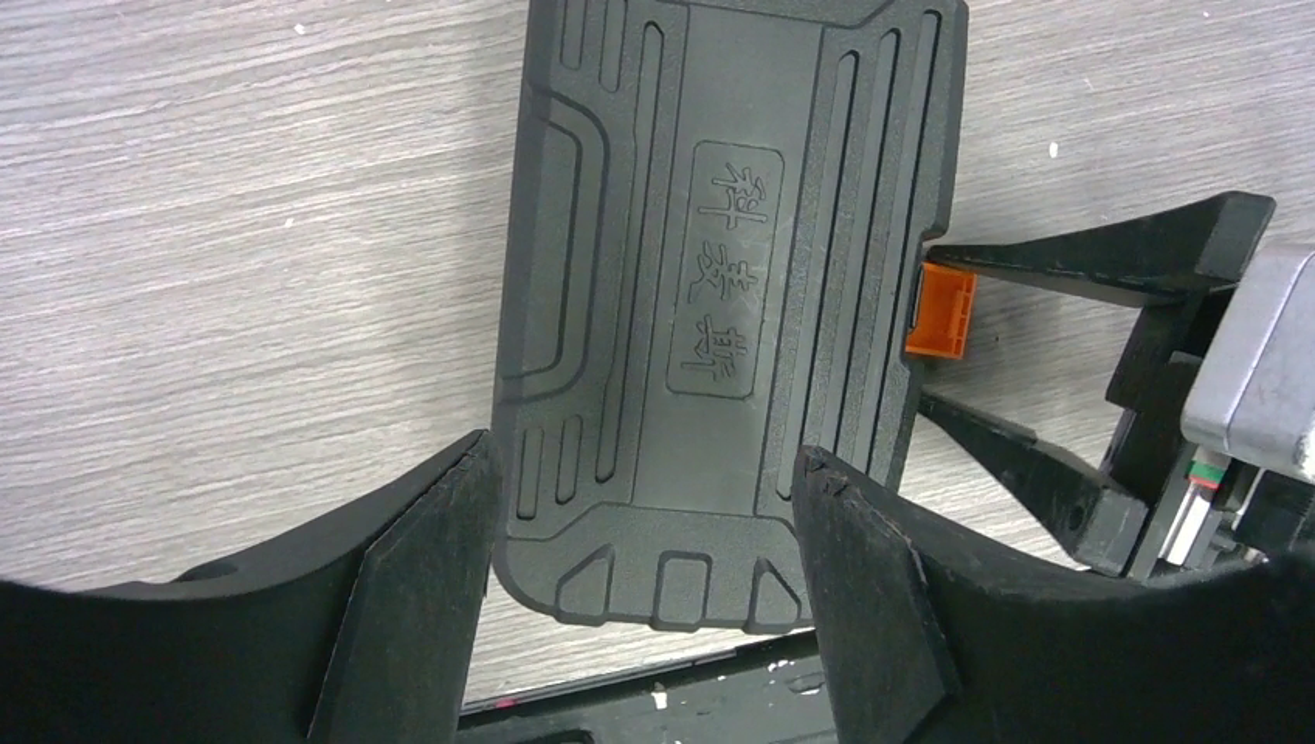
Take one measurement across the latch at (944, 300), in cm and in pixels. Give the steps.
Physical size ≈ 3.2 cm
Edges: (934, 357), (951, 267)
Size in pixels = √((951 - 934)² + (357 - 267)²) = 92 px
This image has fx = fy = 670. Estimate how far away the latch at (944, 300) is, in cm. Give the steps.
Distance from the camera = focal length · physical size / size in pixels = 670 · 3.2 / 92 = 23.3 cm
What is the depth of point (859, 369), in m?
0.22
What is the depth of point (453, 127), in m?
0.26
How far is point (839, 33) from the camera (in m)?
0.20
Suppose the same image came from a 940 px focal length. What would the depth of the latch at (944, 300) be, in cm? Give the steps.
Distance from the camera = focal length · physical size / size in pixels = 940 · 3.2 / 92 = 32.7 cm
